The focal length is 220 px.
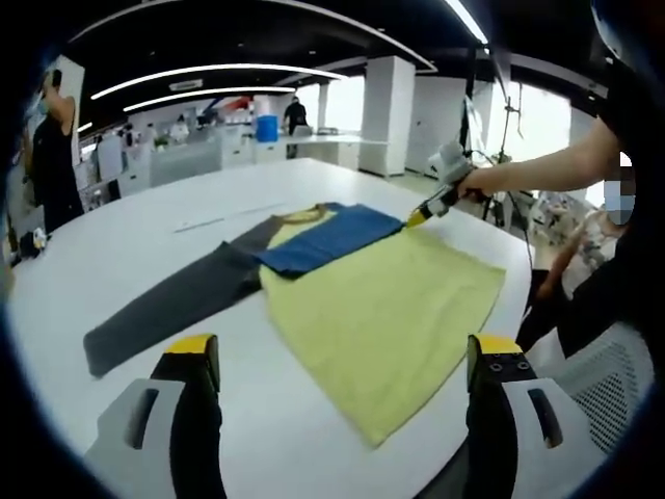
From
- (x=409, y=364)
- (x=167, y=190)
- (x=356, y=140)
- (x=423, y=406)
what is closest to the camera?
(x=423, y=406)

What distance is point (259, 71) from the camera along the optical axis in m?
4.32

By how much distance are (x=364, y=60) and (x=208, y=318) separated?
217.84 inches

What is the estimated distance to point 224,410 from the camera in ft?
0.45

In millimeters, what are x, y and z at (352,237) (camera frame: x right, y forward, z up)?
(21, 411, 14)

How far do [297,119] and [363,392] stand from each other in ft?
15.21

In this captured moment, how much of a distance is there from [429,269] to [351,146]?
3.25 m

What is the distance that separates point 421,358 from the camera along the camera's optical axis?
0.20 meters

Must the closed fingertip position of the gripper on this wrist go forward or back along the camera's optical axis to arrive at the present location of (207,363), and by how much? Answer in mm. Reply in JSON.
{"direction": "back", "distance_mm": 50}

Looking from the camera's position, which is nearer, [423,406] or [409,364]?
[423,406]

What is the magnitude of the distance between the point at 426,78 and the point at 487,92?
4.927 feet

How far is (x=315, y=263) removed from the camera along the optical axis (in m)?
0.33

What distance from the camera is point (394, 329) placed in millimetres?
240

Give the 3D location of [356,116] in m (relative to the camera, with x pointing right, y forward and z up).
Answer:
(0.387, 4.901, 3.231)

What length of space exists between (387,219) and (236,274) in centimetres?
33.6

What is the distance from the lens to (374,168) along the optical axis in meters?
4.40

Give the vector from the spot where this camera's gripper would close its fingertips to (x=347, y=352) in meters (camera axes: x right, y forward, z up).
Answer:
(0.009, 0.085, -0.061)

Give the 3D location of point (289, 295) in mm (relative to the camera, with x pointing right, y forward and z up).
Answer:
(-67, 271, -65)

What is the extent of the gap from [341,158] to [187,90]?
537.1cm

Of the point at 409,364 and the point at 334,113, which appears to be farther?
the point at 334,113

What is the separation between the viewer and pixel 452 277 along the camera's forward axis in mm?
332

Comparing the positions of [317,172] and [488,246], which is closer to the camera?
[488,246]

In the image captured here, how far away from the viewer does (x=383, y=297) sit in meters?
0.29

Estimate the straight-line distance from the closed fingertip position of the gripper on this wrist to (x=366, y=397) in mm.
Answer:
100

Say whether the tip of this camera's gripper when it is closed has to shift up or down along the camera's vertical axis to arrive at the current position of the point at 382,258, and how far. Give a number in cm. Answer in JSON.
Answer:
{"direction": "up", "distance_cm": 2.8}

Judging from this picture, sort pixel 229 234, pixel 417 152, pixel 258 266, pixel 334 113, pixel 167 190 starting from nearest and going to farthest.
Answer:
pixel 258 266, pixel 229 234, pixel 167 190, pixel 417 152, pixel 334 113

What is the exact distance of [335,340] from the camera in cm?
22.2
